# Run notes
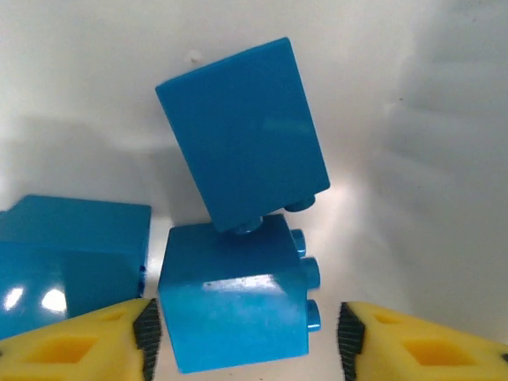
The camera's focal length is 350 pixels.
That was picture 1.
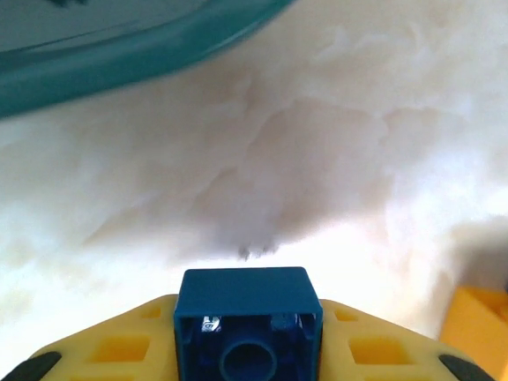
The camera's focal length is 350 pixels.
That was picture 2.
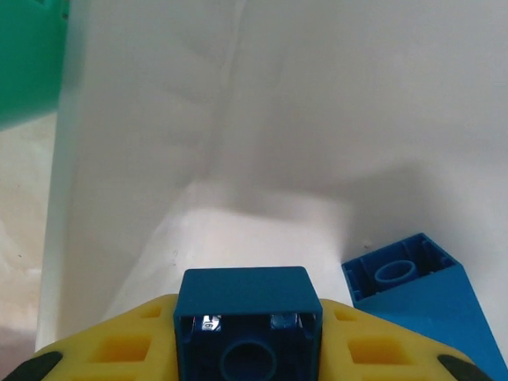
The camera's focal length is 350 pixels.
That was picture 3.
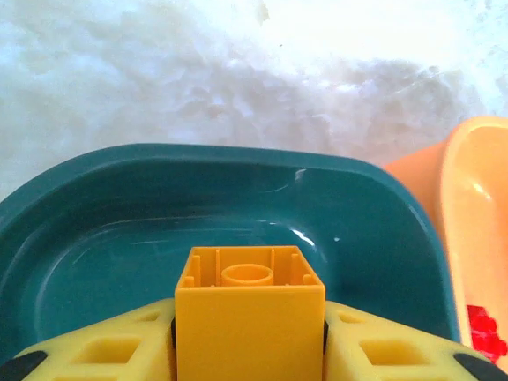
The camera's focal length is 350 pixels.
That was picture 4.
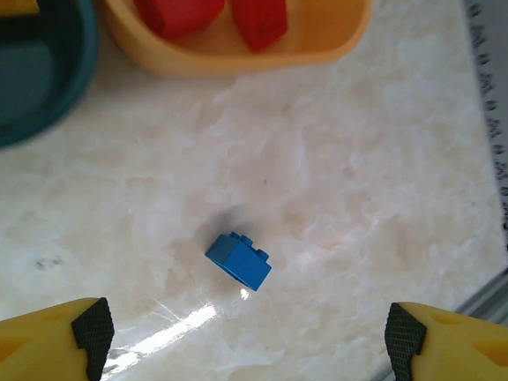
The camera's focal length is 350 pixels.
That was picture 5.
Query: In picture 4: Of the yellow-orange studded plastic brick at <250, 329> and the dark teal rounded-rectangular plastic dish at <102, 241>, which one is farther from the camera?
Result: The dark teal rounded-rectangular plastic dish
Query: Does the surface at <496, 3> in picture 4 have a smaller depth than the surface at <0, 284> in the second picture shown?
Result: No
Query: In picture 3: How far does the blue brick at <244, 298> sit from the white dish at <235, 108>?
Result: 7.5 cm
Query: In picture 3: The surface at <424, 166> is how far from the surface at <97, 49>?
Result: 13.1 cm
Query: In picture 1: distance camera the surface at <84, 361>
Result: 6.0 cm
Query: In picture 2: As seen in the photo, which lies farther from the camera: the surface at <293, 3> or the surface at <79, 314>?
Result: The surface at <79, 314>
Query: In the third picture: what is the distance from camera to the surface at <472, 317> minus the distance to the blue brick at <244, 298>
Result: 2.3 cm
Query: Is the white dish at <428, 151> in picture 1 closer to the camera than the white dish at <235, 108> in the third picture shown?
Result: Yes
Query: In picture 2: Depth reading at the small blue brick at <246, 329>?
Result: 7.5 cm
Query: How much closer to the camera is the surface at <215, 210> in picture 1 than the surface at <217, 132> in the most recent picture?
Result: 15.2 cm
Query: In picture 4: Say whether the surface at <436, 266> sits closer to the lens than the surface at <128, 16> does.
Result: Yes
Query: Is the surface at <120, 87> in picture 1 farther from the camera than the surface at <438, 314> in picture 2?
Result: No
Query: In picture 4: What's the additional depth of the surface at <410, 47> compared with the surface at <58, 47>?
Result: 12.0 cm
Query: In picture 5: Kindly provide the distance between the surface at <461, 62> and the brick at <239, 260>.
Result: 32.6 cm
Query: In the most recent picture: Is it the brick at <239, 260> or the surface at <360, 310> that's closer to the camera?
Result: The brick at <239, 260>
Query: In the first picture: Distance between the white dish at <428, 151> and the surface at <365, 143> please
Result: 2.1 cm
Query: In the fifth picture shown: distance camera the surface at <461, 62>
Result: 36.7 cm
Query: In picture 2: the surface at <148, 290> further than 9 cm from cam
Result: Yes
